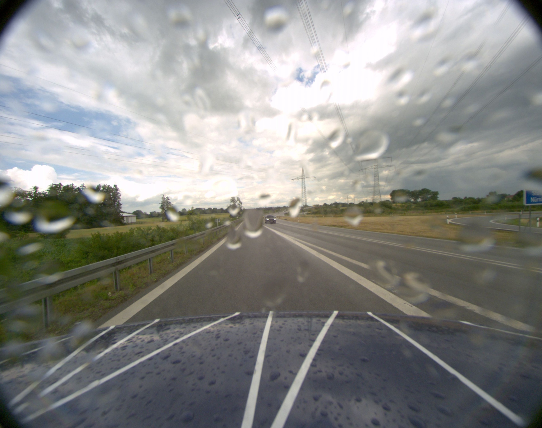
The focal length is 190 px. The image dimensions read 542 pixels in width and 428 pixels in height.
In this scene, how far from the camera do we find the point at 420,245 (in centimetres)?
954

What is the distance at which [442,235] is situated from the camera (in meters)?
14.1

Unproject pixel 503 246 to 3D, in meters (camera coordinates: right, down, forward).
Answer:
(11.00, 1.45, 9.06)

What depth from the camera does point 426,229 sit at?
748 inches

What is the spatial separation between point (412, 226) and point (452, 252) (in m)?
16.5

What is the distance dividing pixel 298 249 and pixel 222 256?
130 inches

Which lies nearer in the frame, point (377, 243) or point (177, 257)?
point (177, 257)

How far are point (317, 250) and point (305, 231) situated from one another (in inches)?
370

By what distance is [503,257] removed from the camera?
681 centimetres

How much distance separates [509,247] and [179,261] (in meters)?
14.8

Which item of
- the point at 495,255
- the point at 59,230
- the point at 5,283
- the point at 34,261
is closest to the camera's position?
the point at 5,283

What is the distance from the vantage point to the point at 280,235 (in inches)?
570

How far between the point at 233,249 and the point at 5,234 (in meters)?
76.1

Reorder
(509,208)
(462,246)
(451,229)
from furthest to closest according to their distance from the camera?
1. (509,208)
2. (451,229)
3. (462,246)

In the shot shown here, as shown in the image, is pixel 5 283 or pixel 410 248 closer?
pixel 5 283

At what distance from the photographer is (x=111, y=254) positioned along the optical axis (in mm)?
7958

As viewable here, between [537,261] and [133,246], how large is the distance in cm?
1451

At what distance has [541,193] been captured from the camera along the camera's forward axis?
9.10m

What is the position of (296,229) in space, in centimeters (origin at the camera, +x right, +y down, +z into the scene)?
(262, 144, 2032)

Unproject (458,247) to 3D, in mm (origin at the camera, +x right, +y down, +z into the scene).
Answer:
(8628, 1455, 8801)

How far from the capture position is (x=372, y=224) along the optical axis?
2667cm

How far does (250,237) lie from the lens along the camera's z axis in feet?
47.1

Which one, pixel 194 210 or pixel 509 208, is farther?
pixel 509 208
